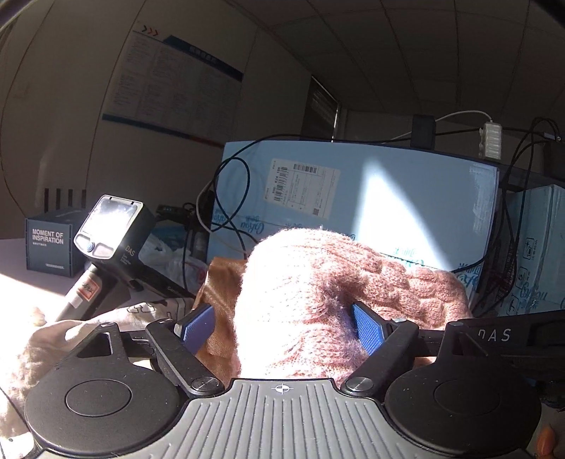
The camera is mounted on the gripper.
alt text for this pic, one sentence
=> A black gripper with its fingers at a bunched-up fuzzy fabric, with cartons and loose cables in the background.
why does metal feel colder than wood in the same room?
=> Metal conducts heat away from your skin faster, so it feels colder even at the same temperature.
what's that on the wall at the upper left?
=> It's a printed poster or notice with a dark blue band along one edge.
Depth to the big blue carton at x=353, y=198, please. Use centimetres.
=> 34.5 cm
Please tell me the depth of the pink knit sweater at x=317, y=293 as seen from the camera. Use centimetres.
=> 12.3 cm
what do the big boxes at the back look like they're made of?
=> cardboard, by the look of it
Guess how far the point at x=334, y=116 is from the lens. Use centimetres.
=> 383.0 cm
